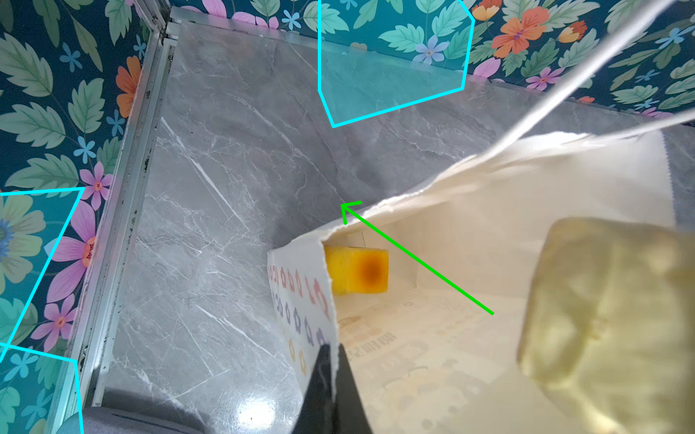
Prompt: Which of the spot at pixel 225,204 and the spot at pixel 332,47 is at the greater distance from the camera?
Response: The spot at pixel 332,47.

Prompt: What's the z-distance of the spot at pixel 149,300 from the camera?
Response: 0.316 m.

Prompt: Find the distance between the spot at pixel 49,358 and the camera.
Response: 0.309 m.

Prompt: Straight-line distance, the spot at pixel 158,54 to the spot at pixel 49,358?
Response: 0.441 m.

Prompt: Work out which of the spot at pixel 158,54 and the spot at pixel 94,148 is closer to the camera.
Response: The spot at pixel 94,148.

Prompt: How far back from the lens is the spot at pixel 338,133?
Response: 0.399 m.

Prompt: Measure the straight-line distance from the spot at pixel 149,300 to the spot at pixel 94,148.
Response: 0.219 m.

